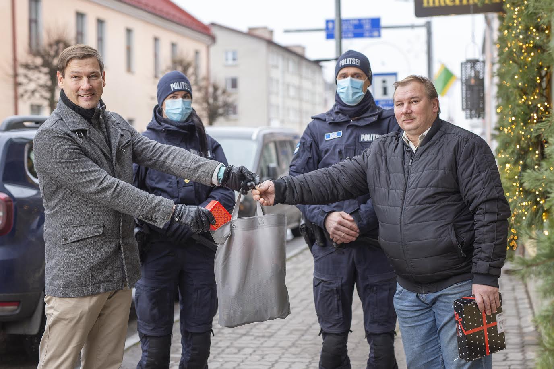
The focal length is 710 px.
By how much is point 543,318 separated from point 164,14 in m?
37.0

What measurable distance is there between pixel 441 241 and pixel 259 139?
734 cm

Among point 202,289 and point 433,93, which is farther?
point 202,289

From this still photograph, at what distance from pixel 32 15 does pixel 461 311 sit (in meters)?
27.0

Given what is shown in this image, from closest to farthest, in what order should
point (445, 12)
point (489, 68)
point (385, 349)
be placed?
1. point (385, 349)
2. point (445, 12)
3. point (489, 68)

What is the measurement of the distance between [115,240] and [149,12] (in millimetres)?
33830

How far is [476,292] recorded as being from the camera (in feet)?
10.8

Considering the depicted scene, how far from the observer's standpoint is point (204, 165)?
12.4 ft

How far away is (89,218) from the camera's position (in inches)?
132

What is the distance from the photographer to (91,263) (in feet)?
11.0

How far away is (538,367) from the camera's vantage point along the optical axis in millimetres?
2283

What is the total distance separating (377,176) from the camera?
3662mm

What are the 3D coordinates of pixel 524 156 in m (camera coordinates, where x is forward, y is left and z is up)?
(5.38, -1.89, 0.21)

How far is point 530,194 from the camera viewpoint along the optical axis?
4457 millimetres

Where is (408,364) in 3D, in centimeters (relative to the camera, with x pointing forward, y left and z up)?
(373, -70, -95)

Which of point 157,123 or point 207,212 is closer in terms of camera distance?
point 207,212

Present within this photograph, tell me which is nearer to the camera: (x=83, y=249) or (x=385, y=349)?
(x=83, y=249)

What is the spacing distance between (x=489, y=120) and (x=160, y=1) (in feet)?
97.3

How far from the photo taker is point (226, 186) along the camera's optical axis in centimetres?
380

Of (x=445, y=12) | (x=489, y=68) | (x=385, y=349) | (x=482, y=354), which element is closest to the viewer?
(x=482, y=354)

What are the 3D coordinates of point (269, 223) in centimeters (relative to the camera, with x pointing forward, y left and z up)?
(373, 4, -21)

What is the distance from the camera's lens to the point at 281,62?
230 ft

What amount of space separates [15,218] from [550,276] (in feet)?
13.3
